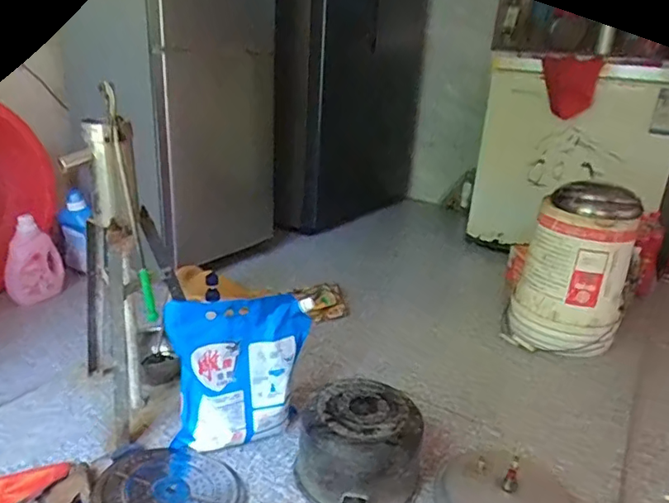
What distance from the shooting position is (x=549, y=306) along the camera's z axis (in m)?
1.57

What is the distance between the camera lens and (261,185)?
2.20 metres

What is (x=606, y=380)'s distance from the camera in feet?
4.99

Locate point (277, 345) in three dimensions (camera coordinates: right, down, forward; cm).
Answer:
(-11.7, 19.4, 112.2)

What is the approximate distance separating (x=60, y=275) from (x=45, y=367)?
444 millimetres

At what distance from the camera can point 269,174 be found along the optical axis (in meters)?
2.13

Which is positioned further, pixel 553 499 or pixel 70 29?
pixel 70 29

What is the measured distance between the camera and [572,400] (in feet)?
4.61

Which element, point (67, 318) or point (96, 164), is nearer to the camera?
point (96, 164)

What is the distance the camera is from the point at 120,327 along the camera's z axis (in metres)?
1.13

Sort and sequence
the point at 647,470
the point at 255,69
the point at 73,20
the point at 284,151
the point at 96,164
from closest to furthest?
the point at 96,164 < the point at 647,470 < the point at 73,20 < the point at 255,69 < the point at 284,151

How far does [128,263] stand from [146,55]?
0.73 metres

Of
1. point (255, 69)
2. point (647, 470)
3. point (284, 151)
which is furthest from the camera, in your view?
point (284, 151)

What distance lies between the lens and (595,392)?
57.16 inches

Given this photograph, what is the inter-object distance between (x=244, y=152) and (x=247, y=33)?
0.48 m

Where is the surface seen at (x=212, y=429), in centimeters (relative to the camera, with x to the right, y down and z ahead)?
(-24.7, 36.0, 109.8)

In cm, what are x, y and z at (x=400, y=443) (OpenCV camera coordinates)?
(12.1, 34.8, 98.8)

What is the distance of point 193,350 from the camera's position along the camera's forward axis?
3.483 ft

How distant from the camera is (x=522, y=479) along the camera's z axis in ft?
3.49

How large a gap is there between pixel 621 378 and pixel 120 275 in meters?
1.34

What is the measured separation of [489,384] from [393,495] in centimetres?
55.7

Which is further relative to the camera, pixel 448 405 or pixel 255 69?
pixel 255 69

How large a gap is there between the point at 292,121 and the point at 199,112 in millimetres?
382
